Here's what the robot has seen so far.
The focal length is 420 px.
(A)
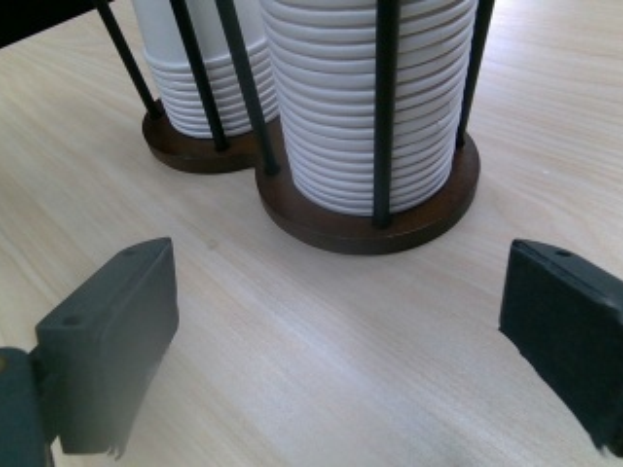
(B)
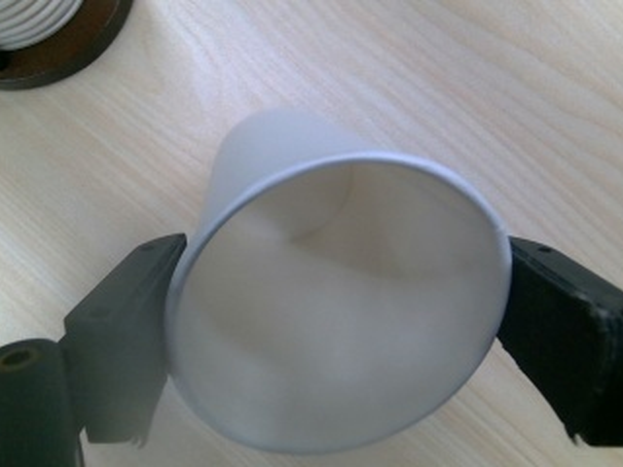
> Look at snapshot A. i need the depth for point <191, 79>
20.8 cm
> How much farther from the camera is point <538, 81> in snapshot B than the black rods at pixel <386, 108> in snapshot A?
5.7 cm
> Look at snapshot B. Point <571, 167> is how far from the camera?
19.4 cm
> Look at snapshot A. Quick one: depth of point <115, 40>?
22.5 cm
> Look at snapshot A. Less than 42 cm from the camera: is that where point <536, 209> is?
Yes
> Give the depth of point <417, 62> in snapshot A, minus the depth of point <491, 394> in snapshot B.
-5.9 cm
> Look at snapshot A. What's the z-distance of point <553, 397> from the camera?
13.4 cm
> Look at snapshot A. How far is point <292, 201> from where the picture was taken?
19.2 cm
